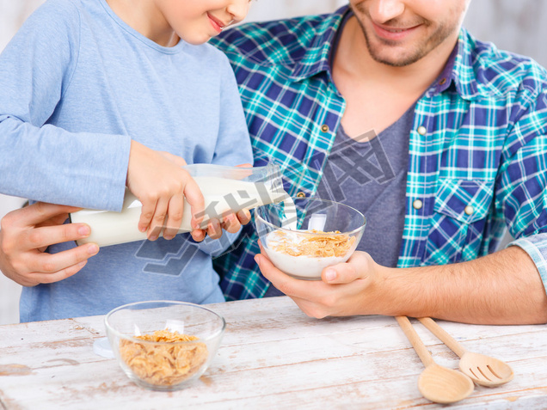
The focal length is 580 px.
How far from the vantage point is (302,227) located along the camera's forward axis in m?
1.22

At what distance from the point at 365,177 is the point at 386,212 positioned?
0.11 m

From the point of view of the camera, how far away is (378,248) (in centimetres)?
156

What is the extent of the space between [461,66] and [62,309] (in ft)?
3.95

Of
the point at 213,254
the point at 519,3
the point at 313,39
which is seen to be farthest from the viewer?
the point at 519,3

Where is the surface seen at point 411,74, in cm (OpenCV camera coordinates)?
(39, -37, 164)

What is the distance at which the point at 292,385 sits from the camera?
85 centimetres

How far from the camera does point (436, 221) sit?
153 cm

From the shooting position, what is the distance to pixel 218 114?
4.46 ft

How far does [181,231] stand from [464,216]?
81 centimetres

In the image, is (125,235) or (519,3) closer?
(125,235)

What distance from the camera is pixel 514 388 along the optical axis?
0.88 meters

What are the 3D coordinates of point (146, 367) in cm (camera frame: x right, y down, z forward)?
(-17, 22, 78)

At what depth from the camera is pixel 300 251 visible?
3.29 feet

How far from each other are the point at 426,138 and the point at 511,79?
290mm

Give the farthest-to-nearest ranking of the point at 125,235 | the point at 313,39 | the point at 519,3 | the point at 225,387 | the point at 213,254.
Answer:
1. the point at 519,3
2. the point at 313,39
3. the point at 213,254
4. the point at 125,235
5. the point at 225,387

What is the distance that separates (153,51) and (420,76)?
0.79 m

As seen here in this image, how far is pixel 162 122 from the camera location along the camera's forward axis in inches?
48.2

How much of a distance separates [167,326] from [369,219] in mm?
768

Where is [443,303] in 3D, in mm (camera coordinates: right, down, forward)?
(333, 194, 1145)

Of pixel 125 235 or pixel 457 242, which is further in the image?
pixel 457 242

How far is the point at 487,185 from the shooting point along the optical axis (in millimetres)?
1534

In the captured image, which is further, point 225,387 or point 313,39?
point 313,39
